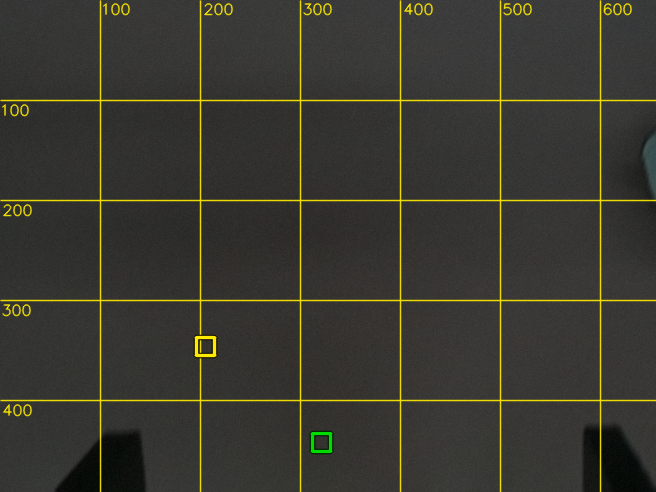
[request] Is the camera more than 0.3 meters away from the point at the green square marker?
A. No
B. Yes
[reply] B
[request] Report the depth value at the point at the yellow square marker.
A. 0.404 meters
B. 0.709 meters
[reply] B
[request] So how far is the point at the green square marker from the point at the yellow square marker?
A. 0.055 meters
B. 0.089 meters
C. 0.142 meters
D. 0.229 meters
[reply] C
